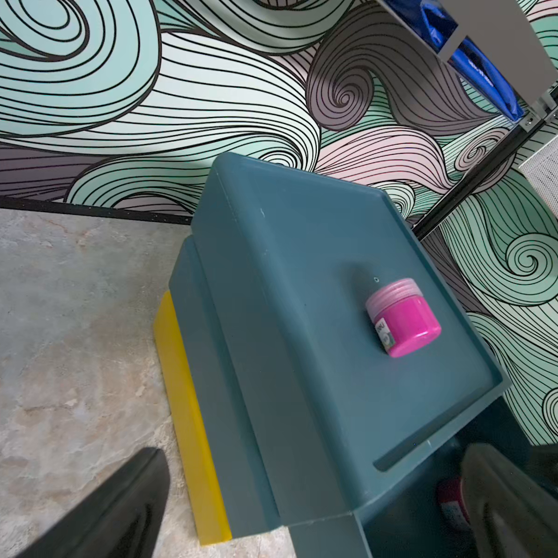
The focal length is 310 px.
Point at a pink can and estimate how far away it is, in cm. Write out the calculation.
Position in the image: (400, 312)
Edges: (385, 286), (418, 348)
Size in the image = √((418 - 385)² + (348 - 286)²) = 70 px
True size ≈ 4.2 cm
Distance from the camera = focal length × true size / size in the image = 310 × 4.2 / 70 = 18.6 cm
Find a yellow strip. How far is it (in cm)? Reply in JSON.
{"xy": [214, 529], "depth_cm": 24.9}
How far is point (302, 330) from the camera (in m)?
0.171
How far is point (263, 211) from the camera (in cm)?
20.1
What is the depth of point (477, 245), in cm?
76.4
